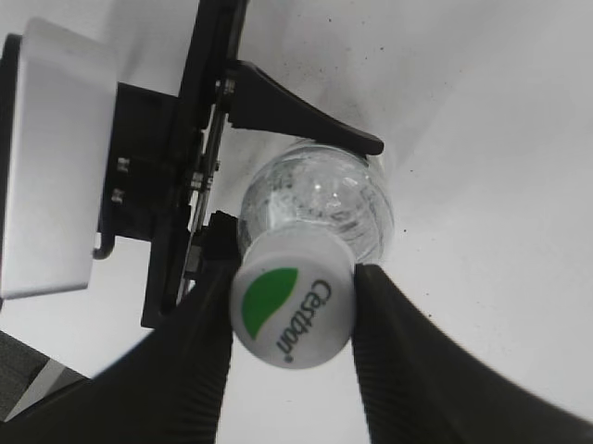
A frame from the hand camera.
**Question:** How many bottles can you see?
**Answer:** Just one.

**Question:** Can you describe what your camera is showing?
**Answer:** A clear bottle with a white cap marked with a green shape and the word "Cestbon" is seen from above, next to black gripper parts, against a plain pale surface.

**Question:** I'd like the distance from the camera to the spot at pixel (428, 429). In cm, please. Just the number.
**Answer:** 6.1

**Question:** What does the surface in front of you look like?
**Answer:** It is a plain, smooth, pale grey or white surface.

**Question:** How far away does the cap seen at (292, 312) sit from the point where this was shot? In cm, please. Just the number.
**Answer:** 10.4

